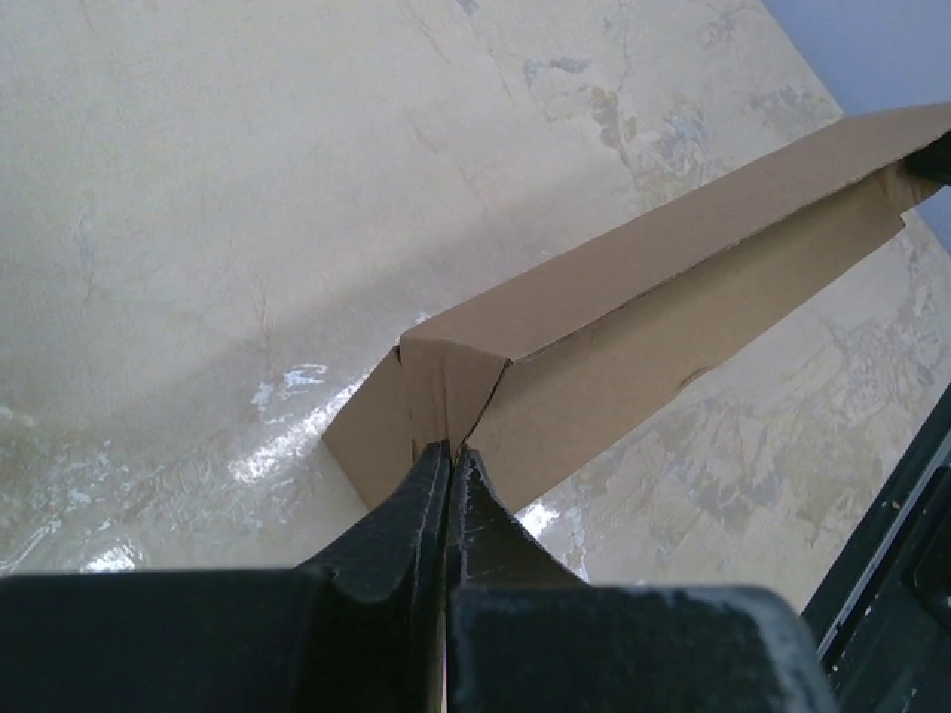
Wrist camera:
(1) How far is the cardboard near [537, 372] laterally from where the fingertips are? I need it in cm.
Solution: 2.5 centimetres right.
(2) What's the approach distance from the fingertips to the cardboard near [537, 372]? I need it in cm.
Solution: 3.9 centimetres.
